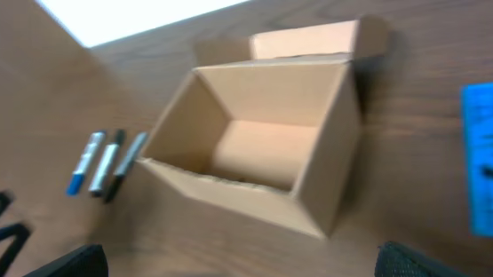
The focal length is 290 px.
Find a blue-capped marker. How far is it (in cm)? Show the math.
Position in the image: (97, 137)
Edges: (69, 195), (100, 131)
Size in the image = √((100 - 69)² + (195 - 131)²) = 71 px
Physical size ≈ 13.5 cm
Distance from the camera = focal length · physical size / size in the image = 290 · 13.5 / 71 = 55.1 cm
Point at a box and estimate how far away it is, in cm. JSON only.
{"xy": [250, 147], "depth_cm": 38.2}
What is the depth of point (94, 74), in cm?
78.5
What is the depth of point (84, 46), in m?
0.938
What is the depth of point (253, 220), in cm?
32.4
